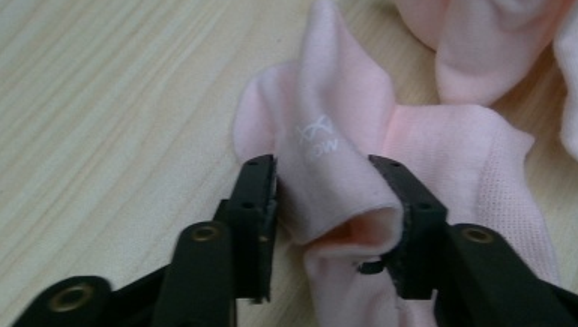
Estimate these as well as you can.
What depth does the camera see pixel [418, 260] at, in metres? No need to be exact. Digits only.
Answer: 0.07
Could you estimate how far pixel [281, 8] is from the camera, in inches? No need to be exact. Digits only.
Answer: 6
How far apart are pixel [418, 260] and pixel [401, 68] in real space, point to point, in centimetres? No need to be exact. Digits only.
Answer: 9
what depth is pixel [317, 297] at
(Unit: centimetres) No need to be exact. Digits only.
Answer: 9
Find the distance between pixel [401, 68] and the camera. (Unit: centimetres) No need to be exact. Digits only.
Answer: 14
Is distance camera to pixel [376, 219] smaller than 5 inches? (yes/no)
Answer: Yes
